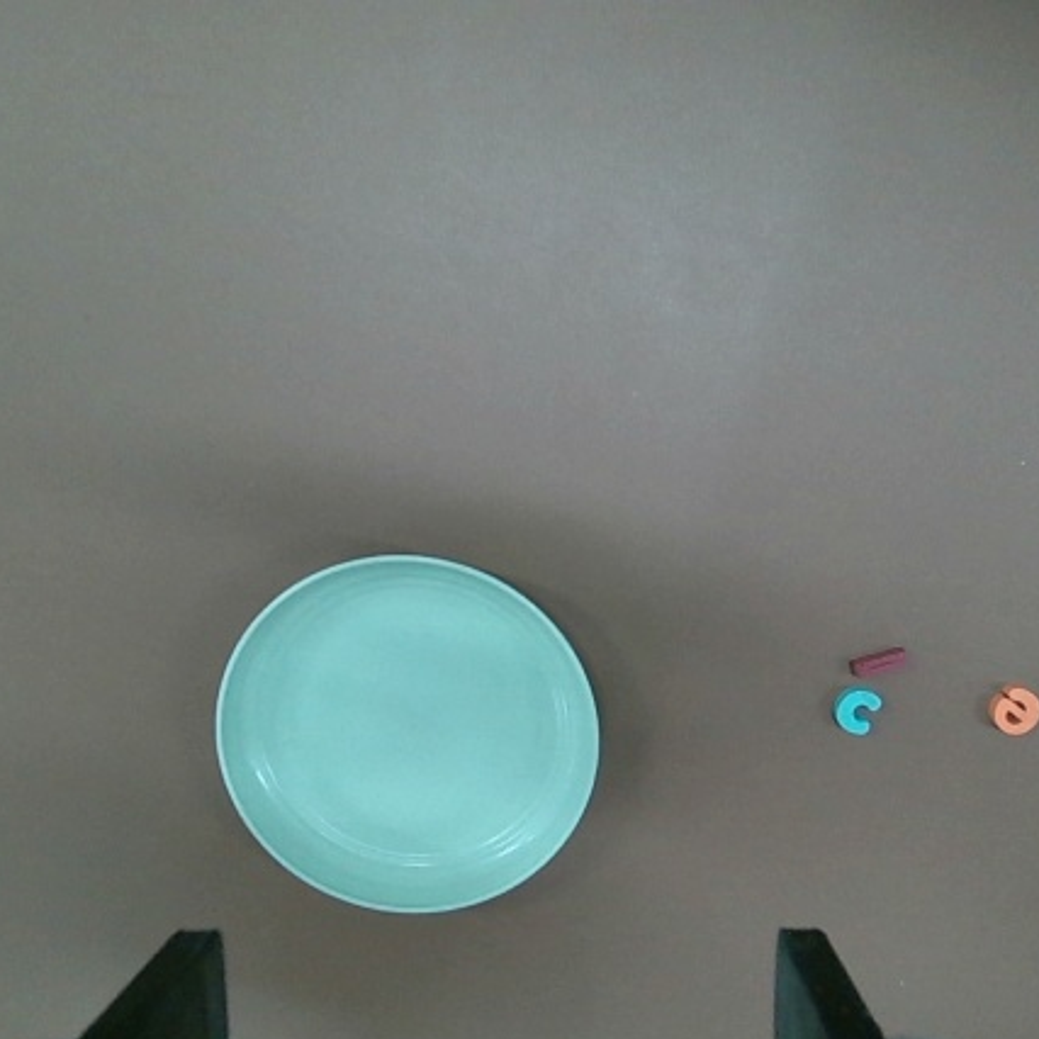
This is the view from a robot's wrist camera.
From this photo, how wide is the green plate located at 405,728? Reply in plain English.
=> Edge to edge, the green plate located at 405,728 spans 19.6 cm.
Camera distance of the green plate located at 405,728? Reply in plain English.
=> Relative to the camera, the green plate located at 405,728 sits at a depth of 50.5 cm.
